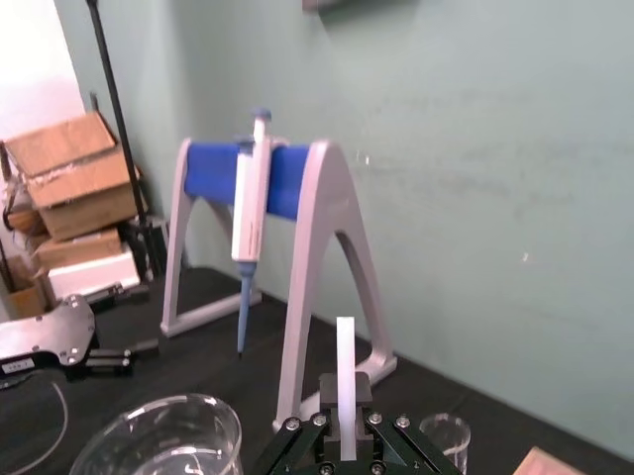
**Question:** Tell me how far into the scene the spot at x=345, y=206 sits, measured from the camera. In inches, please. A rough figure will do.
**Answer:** About 14in

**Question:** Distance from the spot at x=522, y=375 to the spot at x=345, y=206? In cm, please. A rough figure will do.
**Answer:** About 52cm

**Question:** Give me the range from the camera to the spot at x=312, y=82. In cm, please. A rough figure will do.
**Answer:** About 83cm

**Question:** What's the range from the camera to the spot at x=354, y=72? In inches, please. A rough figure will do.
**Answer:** About 29in

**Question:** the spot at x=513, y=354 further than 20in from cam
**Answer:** Yes

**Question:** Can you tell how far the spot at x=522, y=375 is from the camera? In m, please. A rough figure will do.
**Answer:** About 0.67m

